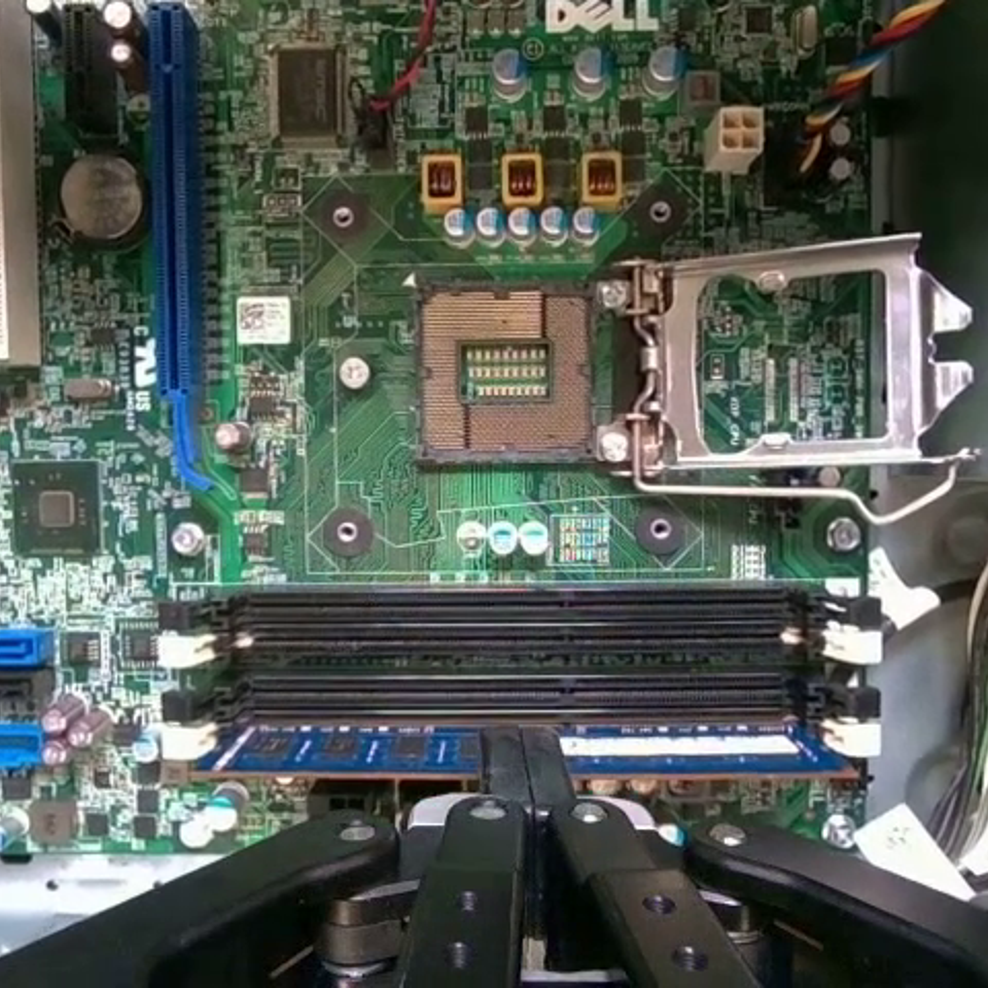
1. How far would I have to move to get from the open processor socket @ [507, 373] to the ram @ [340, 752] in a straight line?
about 9.4 centimetres
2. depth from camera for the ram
about 17.5 centimetres
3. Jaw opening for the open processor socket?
about 4.0 centimetres
